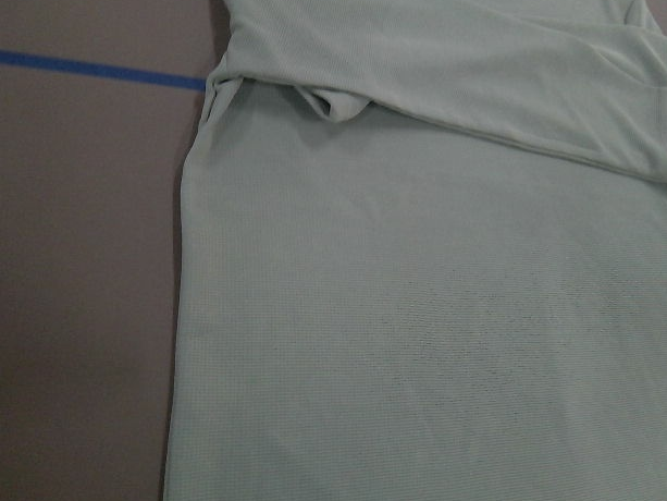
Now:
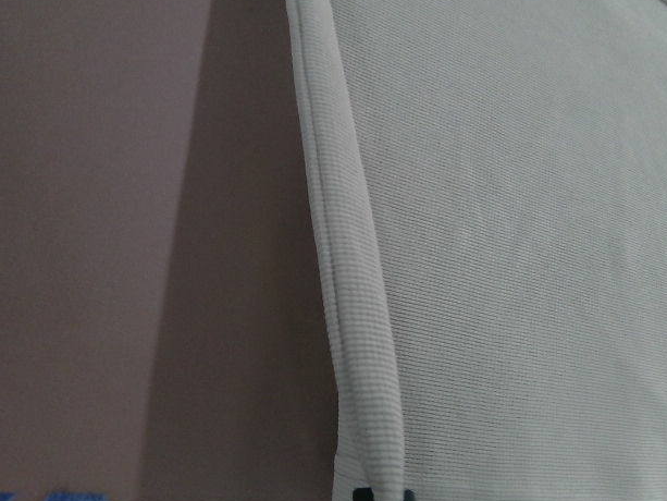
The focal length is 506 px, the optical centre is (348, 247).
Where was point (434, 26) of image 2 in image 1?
[359, 281]
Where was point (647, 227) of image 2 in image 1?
[581, 380]
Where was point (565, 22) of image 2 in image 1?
[471, 223]
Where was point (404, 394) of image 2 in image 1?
out of view
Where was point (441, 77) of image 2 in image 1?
[372, 324]
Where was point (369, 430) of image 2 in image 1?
out of view
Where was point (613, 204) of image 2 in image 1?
[545, 373]
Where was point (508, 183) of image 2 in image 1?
[448, 395]
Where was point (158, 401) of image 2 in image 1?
out of view
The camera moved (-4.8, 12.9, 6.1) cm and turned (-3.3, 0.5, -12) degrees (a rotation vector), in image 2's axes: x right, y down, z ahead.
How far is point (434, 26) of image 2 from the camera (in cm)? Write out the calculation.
Match in image 1: (359, 281)
Lens distortion: small
Corrected for the turn = (359, 281) rotated by (3.3, -0.5, 12) degrees = (350, 253)
Disparity in y = 253 - 26 = 227 px
Pixels from centre = 253 - 247 = 6 px
Depth = (focal length × move down - pixels from centre × move ahead) / disparity = (506 × 12.9 - 6 × 6.1) / 227 = (6527.4 - 36.6) / 227 = 6490.8 / 227 = 28.6 cm
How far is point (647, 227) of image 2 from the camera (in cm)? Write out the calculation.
Match in image 1: (581, 380)
Lens distortion: small
Corrected for the turn = (581, 380) rotated by (3.3, -0.5, 12) degrees = (543, 393)
Disparity in y = 393 - 227 = 166 px
Pixels from centre = 393 - 247 = 146 px
Depth = (focal length × move down - pixels from centre × move ahead) / disparity = (506 × 12.9 - 146 × 6.1) / 166 = (6527.4 - 890.6) / 166 = 5636.8 / 166 = 34.0 cm
